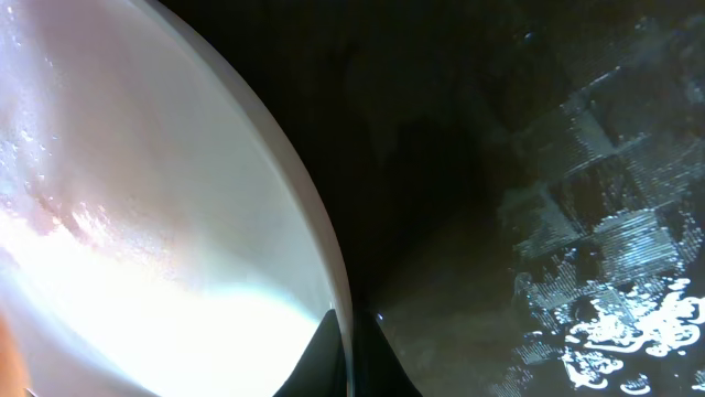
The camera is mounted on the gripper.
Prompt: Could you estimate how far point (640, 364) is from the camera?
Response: 79 mm

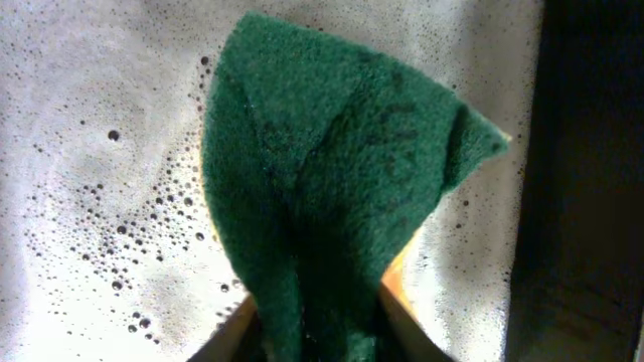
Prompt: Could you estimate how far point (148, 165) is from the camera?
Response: 94 mm

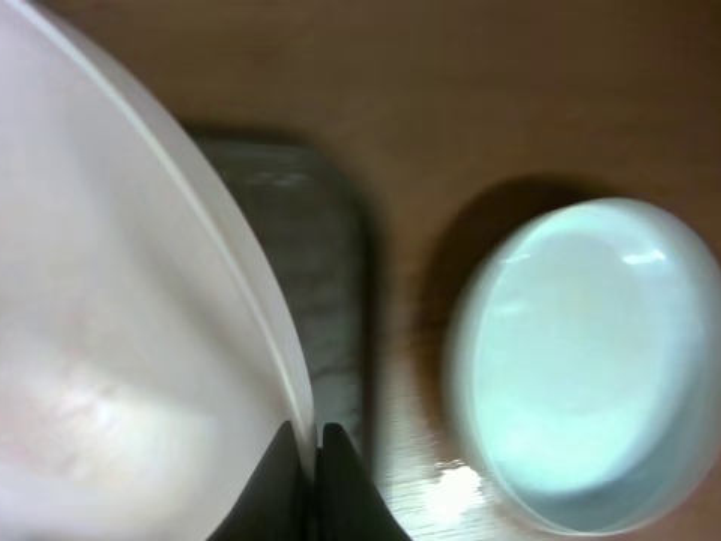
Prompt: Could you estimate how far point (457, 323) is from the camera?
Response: 284 mm

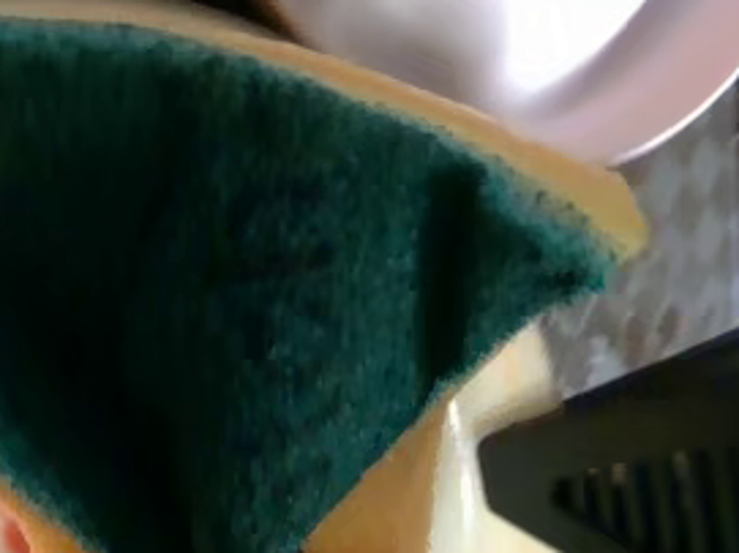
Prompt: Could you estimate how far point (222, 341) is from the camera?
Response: 80 mm

